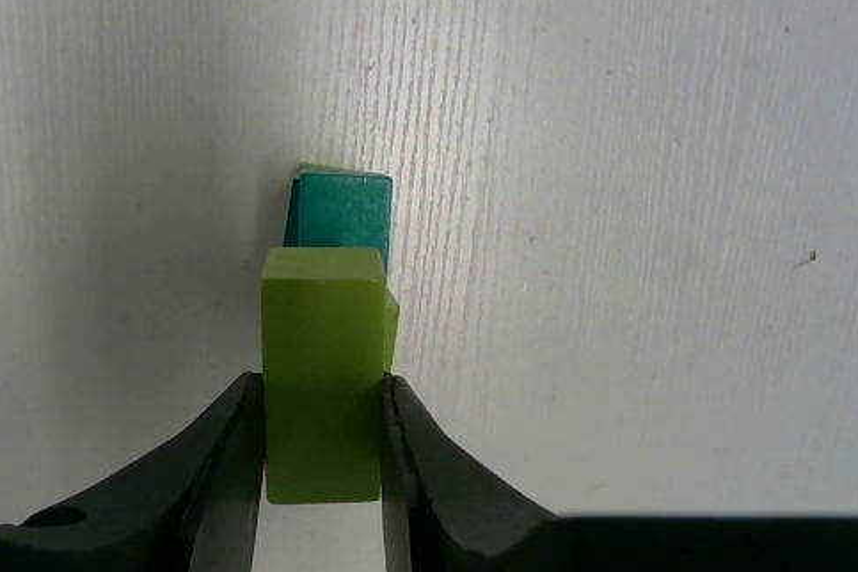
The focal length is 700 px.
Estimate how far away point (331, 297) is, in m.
0.133
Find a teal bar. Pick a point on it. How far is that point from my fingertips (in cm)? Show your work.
Where the fingertips would meet: at (324, 393), depth ~ 14.9 cm
Teal bar: at (340, 212), depth ~ 18.5 cm
Ahead = object depth - fingertip depth = 18.5 - 14.9 = 3.6 cm
Right of the fingertips ~ 0.3 cm
Down from the fingertips ~ -4.4 cm
Straight-line distance = sqrt(ahead**2 + right**2 + down**2) = sqrt(3.6**2 + 0.3**2 + (-4.4)**2) = 5.7 cm
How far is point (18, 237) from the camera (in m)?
0.251
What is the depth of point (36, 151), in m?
0.245
